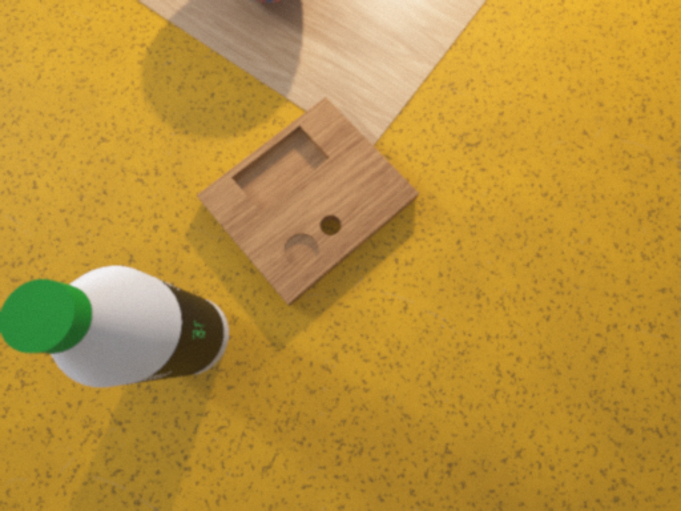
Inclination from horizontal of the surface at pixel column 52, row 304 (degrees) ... 0
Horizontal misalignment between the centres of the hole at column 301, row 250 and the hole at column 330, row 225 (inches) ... 1.3
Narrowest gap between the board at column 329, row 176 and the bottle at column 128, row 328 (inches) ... 1.8
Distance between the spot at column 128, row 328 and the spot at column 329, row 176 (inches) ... 8.3
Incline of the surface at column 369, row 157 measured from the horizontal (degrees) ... 0
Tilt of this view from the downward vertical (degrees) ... 13
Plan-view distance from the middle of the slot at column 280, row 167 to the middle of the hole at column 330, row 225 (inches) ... 2.7
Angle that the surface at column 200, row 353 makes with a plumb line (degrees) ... 0
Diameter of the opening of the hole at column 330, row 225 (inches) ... 0.7
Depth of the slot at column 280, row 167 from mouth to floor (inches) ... 0.4
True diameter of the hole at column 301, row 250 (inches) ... 1.1
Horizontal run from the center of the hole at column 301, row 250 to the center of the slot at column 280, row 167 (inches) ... 3.0
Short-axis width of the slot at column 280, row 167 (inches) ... 1.6
